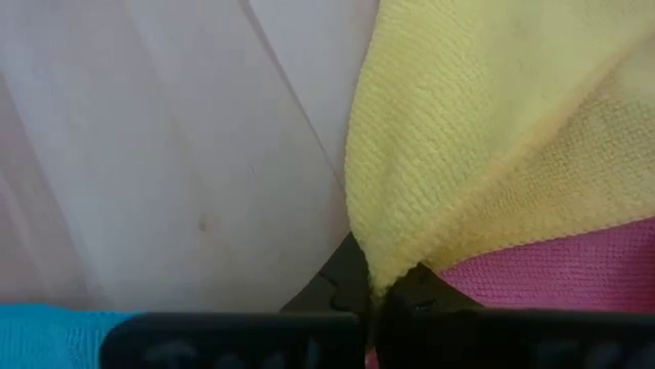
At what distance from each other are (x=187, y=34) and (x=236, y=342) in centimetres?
12.3

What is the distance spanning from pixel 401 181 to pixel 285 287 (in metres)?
0.053

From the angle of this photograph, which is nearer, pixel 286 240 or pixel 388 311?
pixel 388 311

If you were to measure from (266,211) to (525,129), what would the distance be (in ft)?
0.288

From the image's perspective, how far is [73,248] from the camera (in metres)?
0.115

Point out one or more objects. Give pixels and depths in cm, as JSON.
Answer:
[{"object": "yellow towel", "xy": [491, 133], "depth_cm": 10.1}]

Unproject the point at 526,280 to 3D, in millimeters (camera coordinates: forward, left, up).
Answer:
(105, -63, -30)

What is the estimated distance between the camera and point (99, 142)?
0.392 ft

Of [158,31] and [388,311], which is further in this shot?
[158,31]

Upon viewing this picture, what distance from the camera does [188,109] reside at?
120 millimetres

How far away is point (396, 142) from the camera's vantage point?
10.0 centimetres

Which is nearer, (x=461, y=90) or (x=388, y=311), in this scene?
(x=388, y=311)

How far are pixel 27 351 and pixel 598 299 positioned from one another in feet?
0.591

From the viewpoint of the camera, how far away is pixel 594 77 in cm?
10.8

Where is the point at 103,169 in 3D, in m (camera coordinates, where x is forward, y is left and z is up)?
(0.118, 0.081, 0.006)

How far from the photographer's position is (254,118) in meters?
0.119

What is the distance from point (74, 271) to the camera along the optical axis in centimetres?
11.4

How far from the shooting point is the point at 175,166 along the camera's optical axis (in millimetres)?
118
